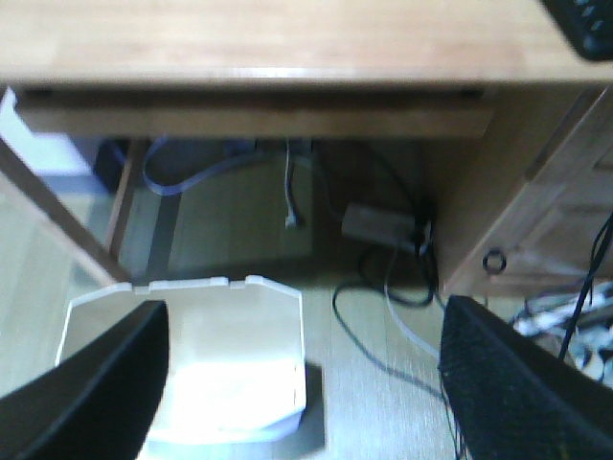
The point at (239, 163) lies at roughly 132 centimeters from the camera.
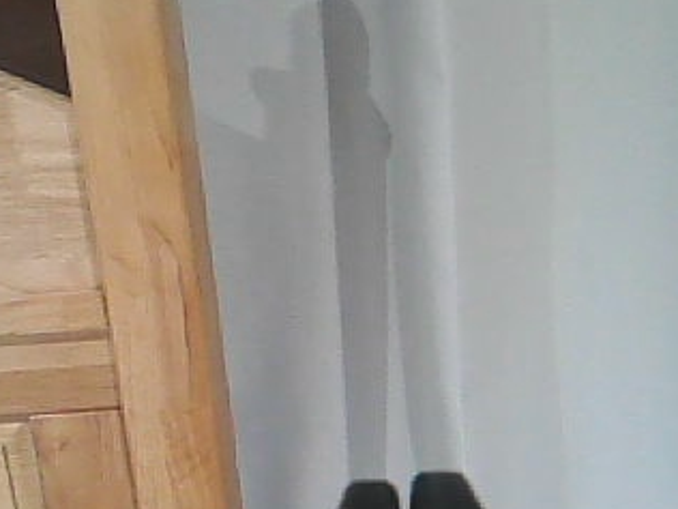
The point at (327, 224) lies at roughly 84 centimeters from the camera.
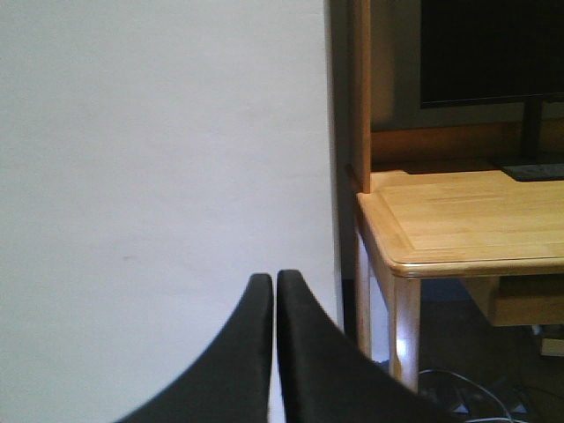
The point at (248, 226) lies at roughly 80 centimeters from the camera.
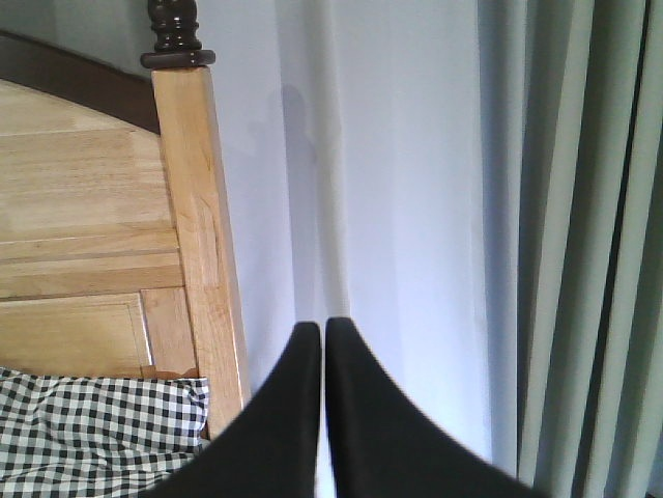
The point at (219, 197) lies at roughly 69 centimeters from the camera.
